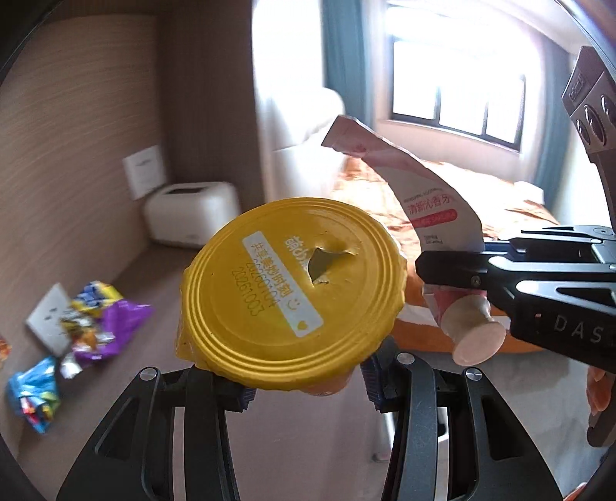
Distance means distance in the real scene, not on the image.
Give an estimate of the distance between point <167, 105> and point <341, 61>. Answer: It comes to 1.990 m.
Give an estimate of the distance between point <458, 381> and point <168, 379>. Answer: It comes to 0.106 m.
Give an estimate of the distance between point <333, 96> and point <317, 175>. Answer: It comes to 1.058 m.
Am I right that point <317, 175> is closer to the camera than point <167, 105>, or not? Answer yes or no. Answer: No.
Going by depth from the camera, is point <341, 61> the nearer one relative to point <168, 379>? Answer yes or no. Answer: No.
